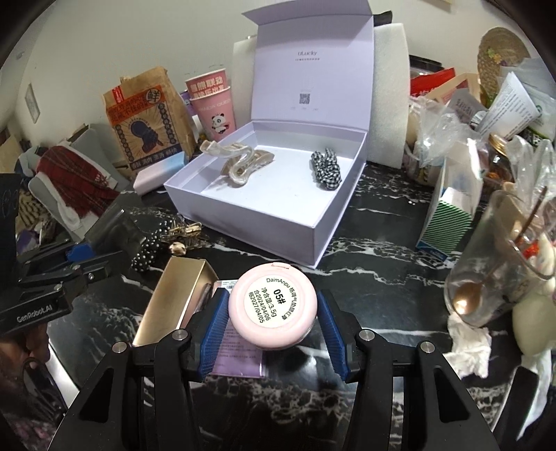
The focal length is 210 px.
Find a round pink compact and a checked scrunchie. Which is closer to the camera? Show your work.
Round pink compact: pixel (273, 309), depth ≈ 10.5 cm
Checked scrunchie: pixel (327, 168), depth ≈ 27.9 cm
Depths: 10.5 < 27.9
Closer: round pink compact
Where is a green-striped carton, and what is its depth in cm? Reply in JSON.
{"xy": [448, 222], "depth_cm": 15.5}
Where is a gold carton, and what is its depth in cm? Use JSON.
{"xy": [177, 302], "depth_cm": 16.6}
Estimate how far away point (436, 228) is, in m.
0.17
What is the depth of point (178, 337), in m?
0.07
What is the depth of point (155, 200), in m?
0.35
